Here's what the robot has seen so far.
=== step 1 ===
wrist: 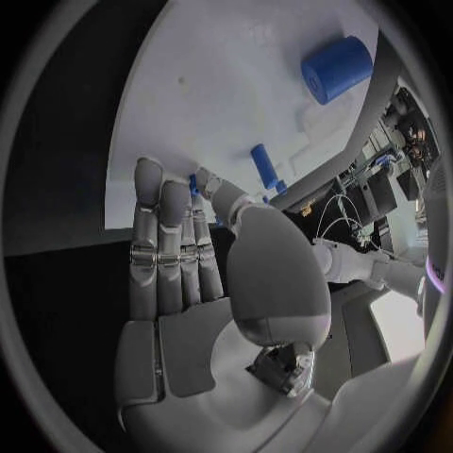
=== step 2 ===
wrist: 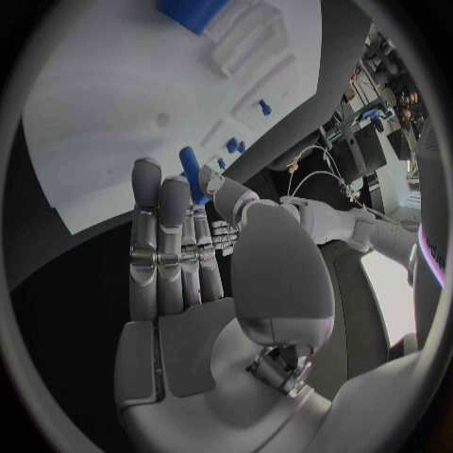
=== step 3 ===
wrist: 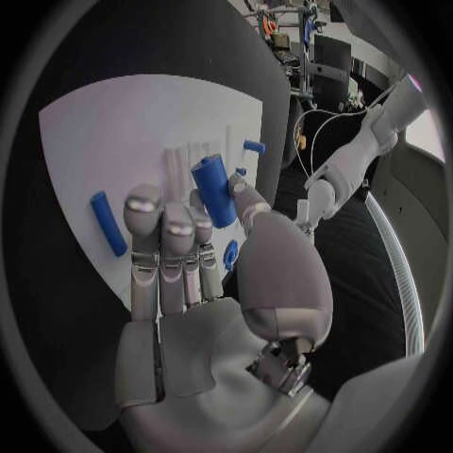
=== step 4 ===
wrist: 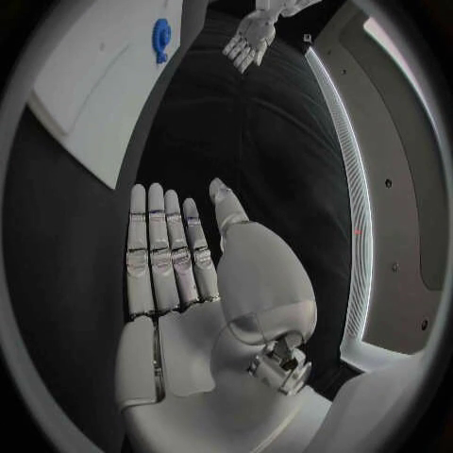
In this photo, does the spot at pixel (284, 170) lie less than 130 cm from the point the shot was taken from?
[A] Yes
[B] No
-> [A] Yes
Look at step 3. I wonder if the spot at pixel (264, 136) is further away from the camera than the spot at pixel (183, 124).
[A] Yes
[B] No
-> [A] Yes
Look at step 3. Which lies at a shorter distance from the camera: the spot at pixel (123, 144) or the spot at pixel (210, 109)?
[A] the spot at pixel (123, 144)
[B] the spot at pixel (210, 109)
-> [A] the spot at pixel (123, 144)
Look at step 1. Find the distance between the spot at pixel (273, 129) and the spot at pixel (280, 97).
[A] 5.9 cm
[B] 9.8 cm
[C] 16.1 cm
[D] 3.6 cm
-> [D] 3.6 cm
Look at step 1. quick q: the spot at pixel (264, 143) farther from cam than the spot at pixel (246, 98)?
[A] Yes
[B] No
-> [A] Yes
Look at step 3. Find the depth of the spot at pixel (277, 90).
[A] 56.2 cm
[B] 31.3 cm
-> [B] 31.3 cm
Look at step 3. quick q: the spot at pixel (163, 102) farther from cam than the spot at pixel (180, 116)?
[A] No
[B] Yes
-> [A] No
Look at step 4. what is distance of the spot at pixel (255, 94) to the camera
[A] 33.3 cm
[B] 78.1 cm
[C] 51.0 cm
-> [B] 78.1 cm
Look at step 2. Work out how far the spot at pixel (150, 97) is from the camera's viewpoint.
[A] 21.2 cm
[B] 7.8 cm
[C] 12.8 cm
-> [B] 7.8 cm
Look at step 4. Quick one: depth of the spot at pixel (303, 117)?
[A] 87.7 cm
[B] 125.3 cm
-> [A] 87.7 cm
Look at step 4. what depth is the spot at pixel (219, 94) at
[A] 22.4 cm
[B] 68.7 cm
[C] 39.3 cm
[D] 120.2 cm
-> [B] 68.7 cm
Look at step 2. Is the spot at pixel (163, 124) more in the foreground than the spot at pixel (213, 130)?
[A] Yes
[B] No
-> [A] Yes
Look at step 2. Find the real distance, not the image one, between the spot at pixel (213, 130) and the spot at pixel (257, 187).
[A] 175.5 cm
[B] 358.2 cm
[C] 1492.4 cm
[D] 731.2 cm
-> [A] 175.5 cm
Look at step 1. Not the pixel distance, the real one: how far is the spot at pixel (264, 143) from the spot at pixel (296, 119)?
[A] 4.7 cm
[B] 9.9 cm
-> [A] 4.7 cm
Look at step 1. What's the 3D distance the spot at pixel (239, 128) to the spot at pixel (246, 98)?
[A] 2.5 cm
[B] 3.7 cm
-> [A] 2.5 cm
